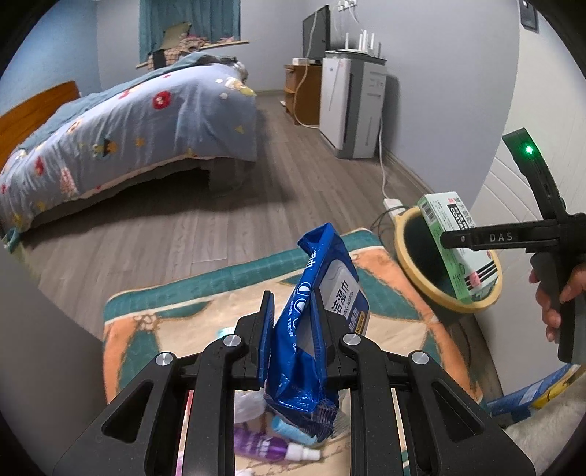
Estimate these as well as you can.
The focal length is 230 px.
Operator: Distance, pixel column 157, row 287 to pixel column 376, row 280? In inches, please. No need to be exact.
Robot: ~14 in
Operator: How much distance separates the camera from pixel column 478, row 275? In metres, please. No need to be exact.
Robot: About 0.18 m from the camera.
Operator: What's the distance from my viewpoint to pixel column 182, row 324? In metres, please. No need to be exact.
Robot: About 0.28 m.
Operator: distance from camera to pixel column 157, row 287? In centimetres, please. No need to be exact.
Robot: Maybe 31 cm.
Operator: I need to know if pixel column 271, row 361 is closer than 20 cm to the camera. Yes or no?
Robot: yes
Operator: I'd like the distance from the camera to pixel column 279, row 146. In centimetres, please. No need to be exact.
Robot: Maybe 127 cm.
